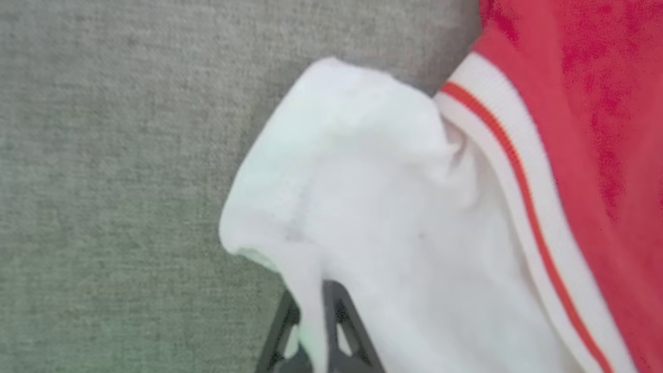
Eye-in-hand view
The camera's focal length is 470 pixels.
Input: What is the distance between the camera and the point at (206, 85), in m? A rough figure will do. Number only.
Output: 0.11
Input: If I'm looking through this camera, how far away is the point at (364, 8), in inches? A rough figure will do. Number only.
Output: 5
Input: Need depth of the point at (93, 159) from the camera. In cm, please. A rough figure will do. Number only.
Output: 11
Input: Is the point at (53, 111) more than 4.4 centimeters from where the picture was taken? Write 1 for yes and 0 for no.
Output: 1
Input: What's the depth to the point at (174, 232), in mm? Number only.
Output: 111
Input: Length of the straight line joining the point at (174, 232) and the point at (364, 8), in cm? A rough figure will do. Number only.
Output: 8
